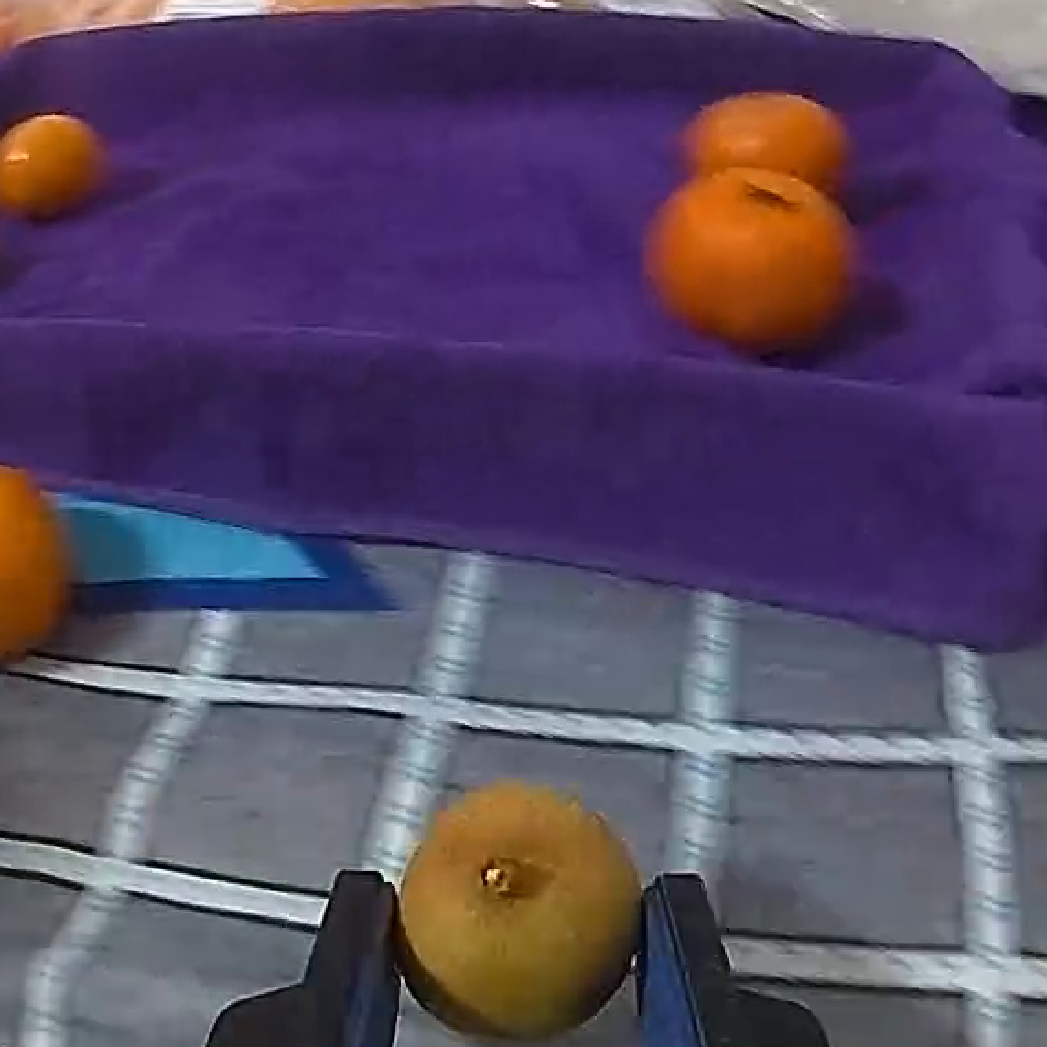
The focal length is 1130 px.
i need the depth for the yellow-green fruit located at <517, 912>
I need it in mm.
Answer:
About 108 mm.
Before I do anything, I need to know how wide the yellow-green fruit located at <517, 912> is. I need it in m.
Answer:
About 0.024 m.
